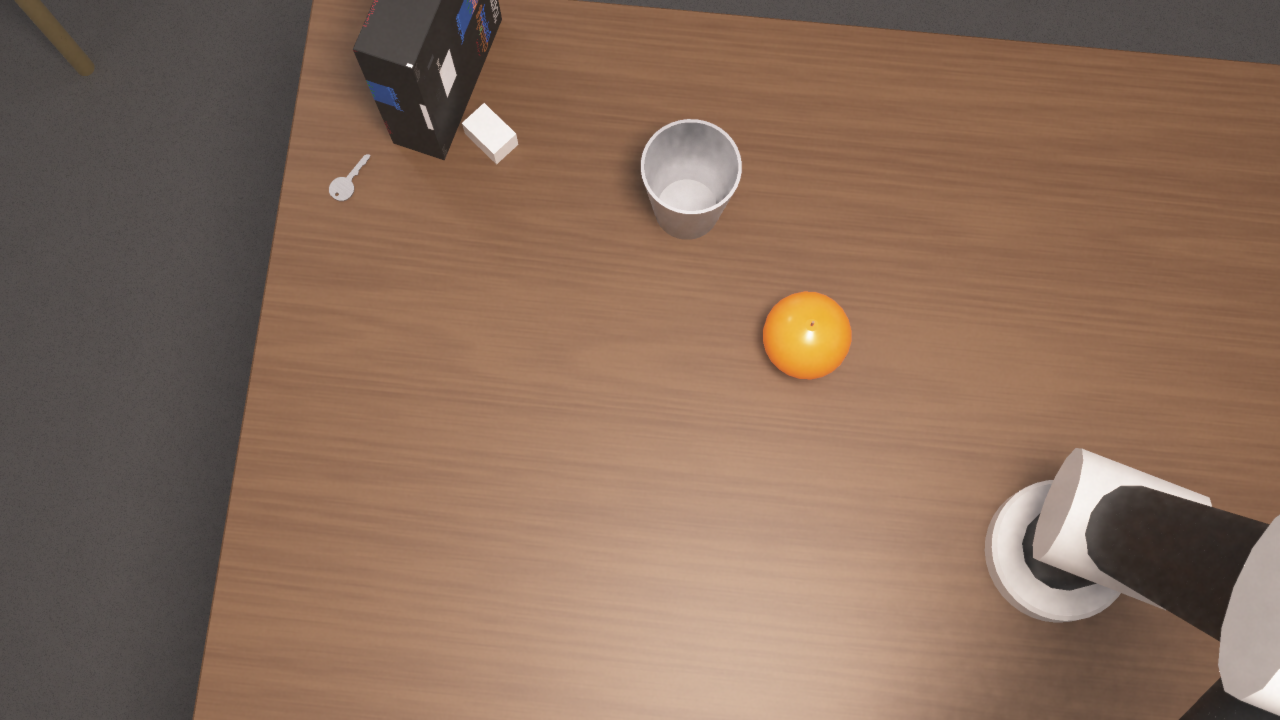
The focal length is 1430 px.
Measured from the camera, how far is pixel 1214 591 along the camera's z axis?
0.783 metres

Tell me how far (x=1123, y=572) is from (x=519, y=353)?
607mm

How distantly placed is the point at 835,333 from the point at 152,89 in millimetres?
1369

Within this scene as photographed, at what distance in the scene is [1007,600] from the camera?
1310 millimetres

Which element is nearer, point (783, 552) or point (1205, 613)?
point (1205, 613)

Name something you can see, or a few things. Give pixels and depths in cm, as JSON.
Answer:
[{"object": "key", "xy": [346, 183], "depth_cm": 140.6}, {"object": "cup", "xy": [690, 176], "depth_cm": 140.1}]

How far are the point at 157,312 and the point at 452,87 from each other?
3.187 feet

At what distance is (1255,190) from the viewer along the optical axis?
141.0 cm

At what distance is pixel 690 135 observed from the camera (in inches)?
52.21

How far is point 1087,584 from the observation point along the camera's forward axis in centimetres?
122.2

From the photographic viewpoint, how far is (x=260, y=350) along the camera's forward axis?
53.91 inches

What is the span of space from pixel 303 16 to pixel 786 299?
1.240 meters

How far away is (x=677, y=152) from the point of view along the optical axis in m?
1.353

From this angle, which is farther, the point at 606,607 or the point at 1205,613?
the point at 606,607

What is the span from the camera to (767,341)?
132.2 cm

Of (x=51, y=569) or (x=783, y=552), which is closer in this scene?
(x=783, y=552)

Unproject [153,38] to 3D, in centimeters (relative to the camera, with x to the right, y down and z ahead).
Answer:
(-76.2, -50.3, 224.1)

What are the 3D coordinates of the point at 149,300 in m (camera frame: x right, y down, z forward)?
(-0.734, -0.089, 2.141)
